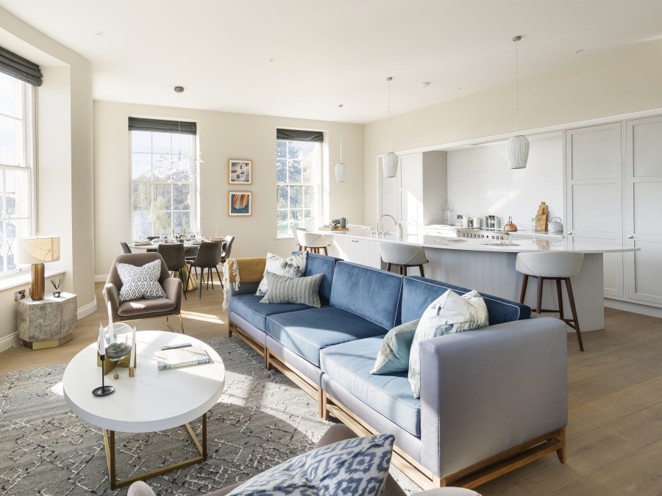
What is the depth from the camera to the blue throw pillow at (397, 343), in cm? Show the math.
Edges: (419, 319), (370, 373)
Real size across the line of sight ≈ 36.7 cm
Size in the image = √((419 - 370)² + (373 - 319)²) = 73 px
Focal length ≈ 430 px
Distance = focal length · real size / size in the image = 430 · 36.7 / 73 = 216.2 cm
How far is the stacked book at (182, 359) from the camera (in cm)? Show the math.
Edges: (156, 361), (207, 353)
Real size across the line of sight ≈ 29.8 cm
Size in the image = √((207 - 156)² + (361 - 353)²) = 52 px
Distance = focal length · real size / size in the image = 430 · 29.8 / 52 = 246.4 cm
